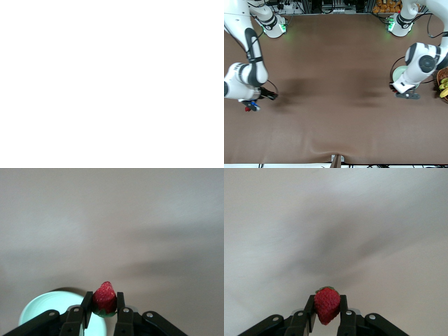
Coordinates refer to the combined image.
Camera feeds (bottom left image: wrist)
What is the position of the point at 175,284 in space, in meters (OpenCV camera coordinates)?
(0.143, 0.070, 0.310)

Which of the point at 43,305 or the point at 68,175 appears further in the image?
the point at 43,305

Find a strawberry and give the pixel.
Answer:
(104, 298)

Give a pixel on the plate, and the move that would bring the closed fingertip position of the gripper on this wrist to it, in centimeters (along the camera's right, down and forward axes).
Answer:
(42, 306), offset (-15.9, 6.4, 15.7)

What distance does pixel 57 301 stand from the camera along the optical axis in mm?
318

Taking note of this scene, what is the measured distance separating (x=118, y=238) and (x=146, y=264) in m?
0.086

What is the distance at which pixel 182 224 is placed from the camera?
28.7cm

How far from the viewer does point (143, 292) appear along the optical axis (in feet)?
1.033

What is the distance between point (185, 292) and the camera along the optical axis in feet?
1.026

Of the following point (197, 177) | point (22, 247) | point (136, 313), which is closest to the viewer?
point (136, 313)

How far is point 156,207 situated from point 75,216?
172 mm

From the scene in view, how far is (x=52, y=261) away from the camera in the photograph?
30.8 centimetres

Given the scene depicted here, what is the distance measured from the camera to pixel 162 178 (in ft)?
0.895

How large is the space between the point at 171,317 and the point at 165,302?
0.042 m

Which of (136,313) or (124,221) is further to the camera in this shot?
(124,221)

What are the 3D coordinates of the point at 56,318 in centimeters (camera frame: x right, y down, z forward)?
(-4.5, 5.1, 10.6)

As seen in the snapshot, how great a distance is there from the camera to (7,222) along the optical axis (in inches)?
11.62

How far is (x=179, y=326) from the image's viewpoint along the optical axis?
327 mm

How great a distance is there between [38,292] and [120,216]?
0.259 m
